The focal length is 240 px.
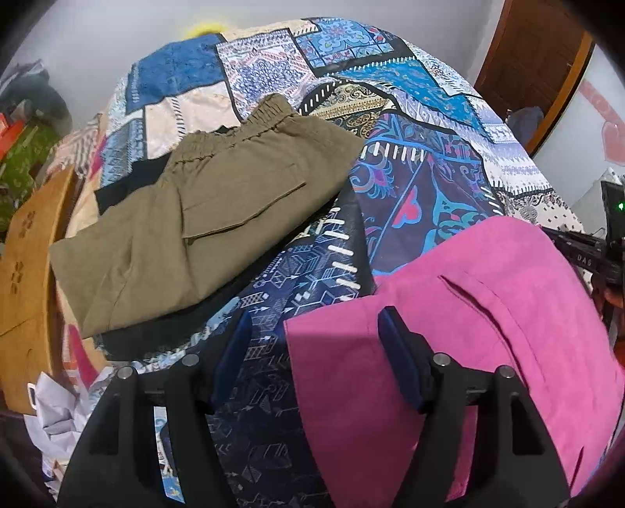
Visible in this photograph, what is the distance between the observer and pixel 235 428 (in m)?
0.102

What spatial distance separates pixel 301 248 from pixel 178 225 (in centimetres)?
12.3

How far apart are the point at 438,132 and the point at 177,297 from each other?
297mm

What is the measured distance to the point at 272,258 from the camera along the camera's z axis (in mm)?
184

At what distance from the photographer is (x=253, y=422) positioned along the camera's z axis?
0.101m

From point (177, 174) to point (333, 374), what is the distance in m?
0.253

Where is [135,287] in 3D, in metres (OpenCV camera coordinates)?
(-0.162, 0.032, 0.173)

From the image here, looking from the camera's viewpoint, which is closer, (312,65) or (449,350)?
(449,350)

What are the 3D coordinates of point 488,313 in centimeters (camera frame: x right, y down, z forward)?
(9.1, 3.2, 9.9)

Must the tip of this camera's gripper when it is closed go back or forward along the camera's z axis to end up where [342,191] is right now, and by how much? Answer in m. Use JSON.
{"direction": "forward", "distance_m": 0.025}

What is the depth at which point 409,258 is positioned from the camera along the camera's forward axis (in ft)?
0.475

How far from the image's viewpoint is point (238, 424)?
103 mm

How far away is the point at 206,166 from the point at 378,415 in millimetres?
262

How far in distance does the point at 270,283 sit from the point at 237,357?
82mm

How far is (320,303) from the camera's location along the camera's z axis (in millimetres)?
127

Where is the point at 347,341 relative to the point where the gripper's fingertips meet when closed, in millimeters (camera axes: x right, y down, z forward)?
(15, 4, -30)

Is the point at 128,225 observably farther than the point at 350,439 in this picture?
Yes

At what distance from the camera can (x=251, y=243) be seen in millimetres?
180

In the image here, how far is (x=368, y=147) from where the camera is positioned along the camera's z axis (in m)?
0.165

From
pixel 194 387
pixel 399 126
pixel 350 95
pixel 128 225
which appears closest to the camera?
pixel 194 387

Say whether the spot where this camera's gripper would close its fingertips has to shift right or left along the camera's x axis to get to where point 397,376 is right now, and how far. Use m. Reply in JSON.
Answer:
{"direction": "right", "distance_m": 0.033}

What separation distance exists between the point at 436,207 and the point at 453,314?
0.340 feet

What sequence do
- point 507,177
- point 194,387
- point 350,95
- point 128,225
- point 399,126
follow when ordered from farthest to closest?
point 507,177
point 350,95
point 128,225
point 399,126
point 194,387

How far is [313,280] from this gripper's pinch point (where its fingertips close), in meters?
0.019

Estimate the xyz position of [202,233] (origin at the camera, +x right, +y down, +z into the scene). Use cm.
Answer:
(-9.5, -1.6, 18.9)

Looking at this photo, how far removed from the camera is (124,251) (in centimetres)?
18.9

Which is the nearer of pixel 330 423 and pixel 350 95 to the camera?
pixel 330 423
